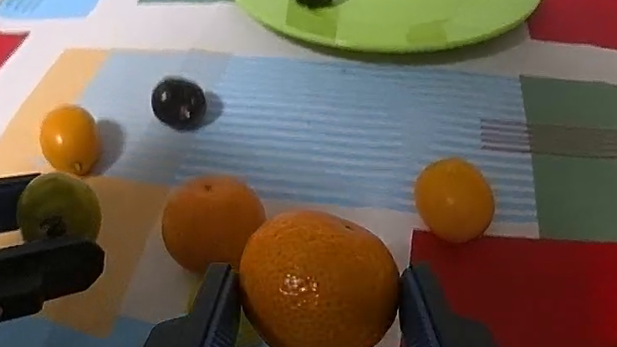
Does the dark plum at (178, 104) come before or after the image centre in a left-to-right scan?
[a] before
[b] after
[a]
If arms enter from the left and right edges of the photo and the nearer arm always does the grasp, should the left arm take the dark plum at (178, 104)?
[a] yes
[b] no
[a]
